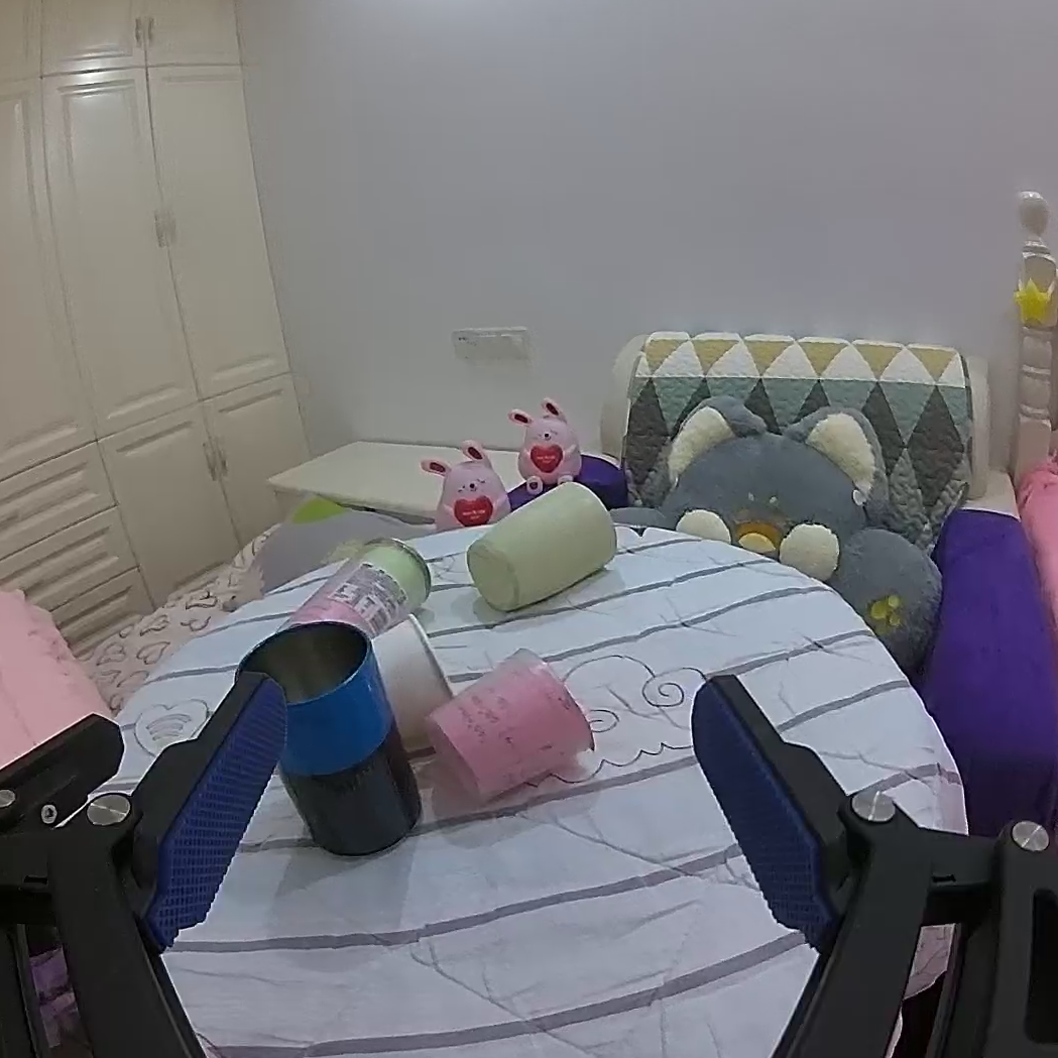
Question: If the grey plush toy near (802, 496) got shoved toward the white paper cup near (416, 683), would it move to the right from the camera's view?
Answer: no

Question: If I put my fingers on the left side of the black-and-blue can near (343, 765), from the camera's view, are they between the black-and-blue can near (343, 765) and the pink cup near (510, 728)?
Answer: no

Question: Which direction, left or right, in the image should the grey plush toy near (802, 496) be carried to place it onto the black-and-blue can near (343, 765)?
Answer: left

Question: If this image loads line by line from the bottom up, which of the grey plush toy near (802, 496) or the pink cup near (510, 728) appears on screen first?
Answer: the pink cup

